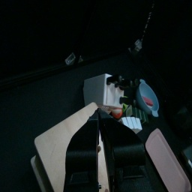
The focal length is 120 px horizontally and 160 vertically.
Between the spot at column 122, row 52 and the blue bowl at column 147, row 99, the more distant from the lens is the spot at column 122, row 52.
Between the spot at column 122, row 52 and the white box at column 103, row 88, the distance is 0.399 m.
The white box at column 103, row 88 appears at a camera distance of 0.310 m.
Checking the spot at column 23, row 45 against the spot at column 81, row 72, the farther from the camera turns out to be the spot at column 81, row 72.
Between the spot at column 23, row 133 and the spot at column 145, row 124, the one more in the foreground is the spot at column 23, row 133.
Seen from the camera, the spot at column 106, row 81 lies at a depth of 0.312 m.
